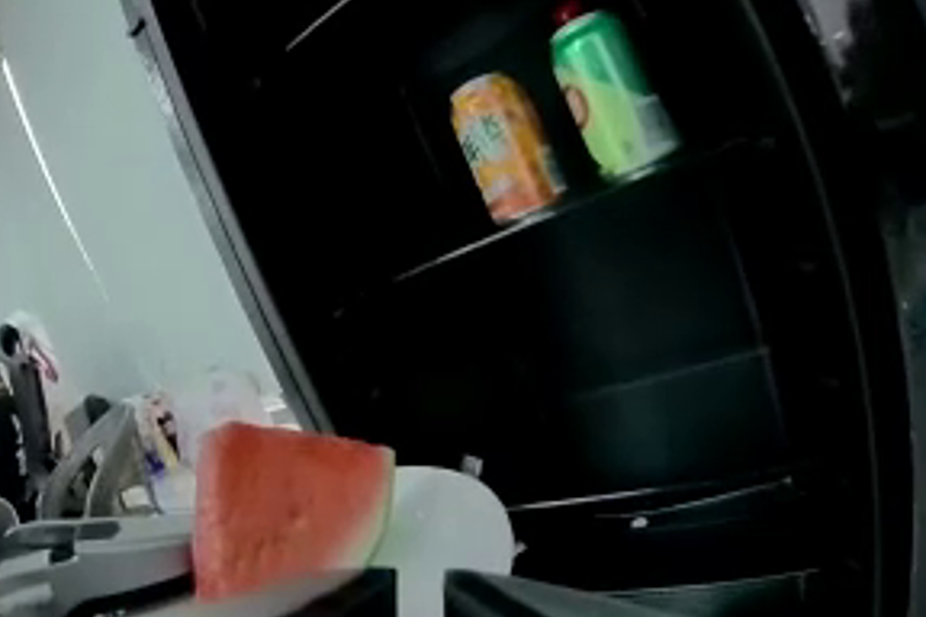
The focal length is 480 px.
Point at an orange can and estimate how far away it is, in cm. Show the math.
Position in the image: (499, 146)
Edges: (469, 160), (546, 128)
Size in the image = √((546 - 469)² + (160 - 128)²) = 83 px
True size ≈ 6.3 cm
Depth = focal length × true size / size in the image = 480 × 6.3 / 83 = 36.4 cm
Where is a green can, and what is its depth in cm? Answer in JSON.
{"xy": [609, 91], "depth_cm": 28.7}
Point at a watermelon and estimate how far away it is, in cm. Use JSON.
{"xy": [287, 502], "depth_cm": 15.6}
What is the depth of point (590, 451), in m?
0.593
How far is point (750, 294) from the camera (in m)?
0.442
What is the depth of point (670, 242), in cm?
46.6
